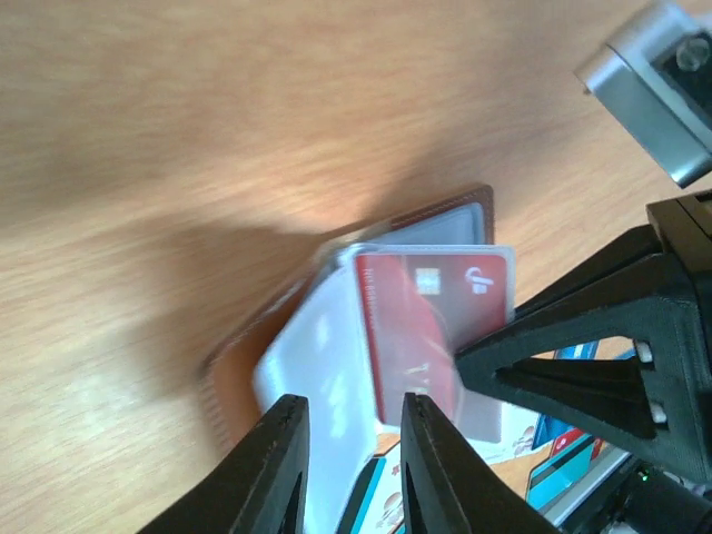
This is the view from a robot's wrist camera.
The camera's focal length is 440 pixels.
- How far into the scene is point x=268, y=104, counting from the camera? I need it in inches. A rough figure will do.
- It's 5 in away.
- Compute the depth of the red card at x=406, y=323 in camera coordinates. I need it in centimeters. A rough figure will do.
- Around 17 cm.
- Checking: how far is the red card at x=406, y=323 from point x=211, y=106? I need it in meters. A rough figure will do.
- It's about 0.10 m.
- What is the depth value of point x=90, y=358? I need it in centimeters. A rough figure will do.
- Looks like 13 cm.
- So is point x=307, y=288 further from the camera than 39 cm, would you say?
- no
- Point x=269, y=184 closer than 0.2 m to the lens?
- yes
